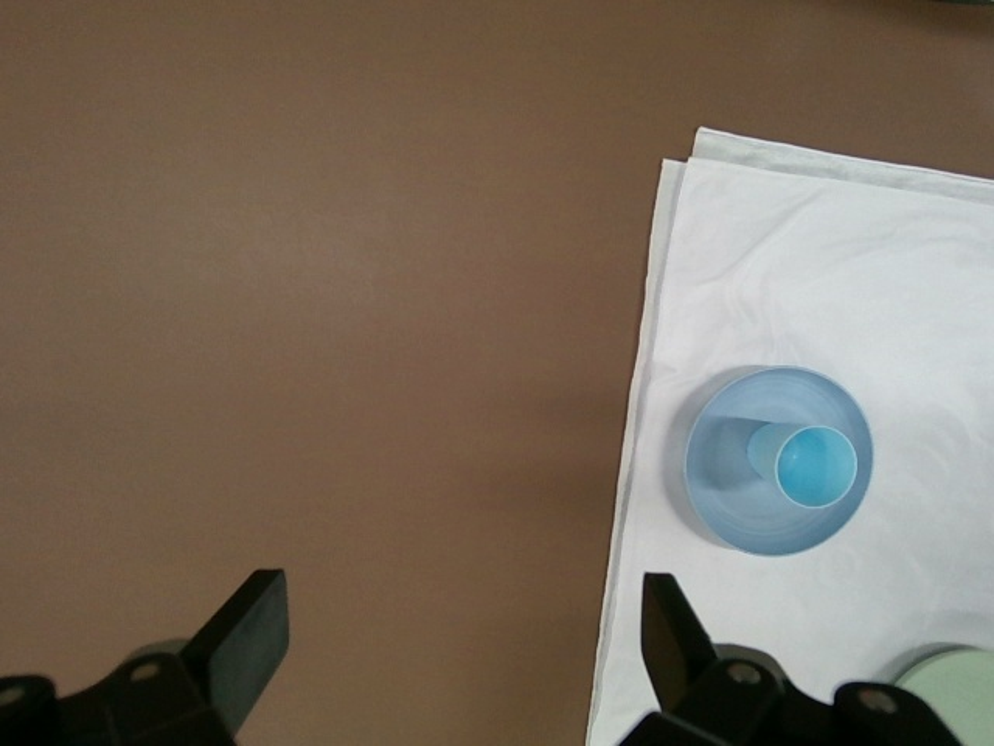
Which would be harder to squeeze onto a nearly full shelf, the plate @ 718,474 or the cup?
the plate
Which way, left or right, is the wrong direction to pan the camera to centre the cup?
left
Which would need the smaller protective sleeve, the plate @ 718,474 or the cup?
the cup
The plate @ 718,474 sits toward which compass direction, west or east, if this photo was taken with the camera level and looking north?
east
